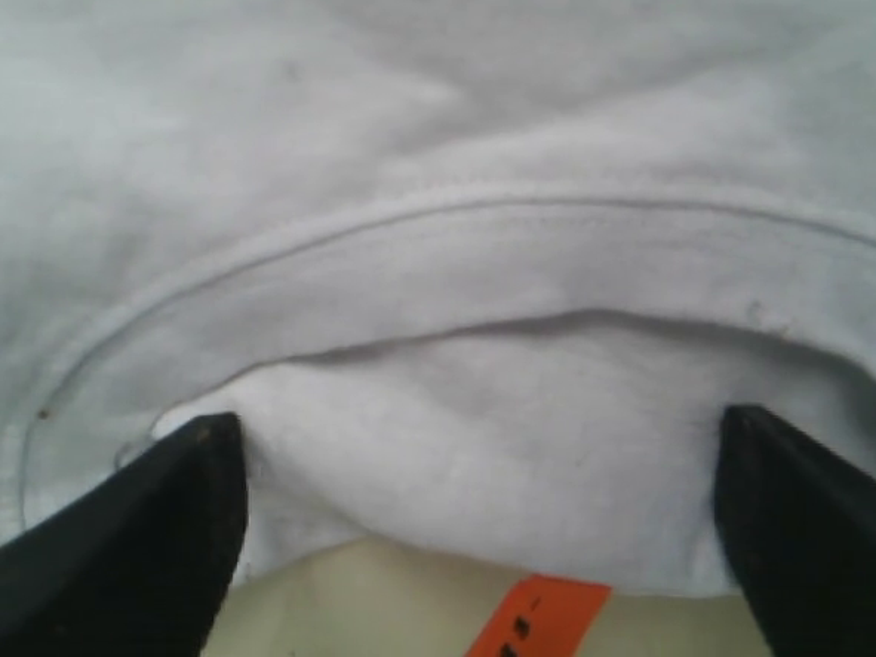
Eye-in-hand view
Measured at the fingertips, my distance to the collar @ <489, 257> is 3.6 centimetres.
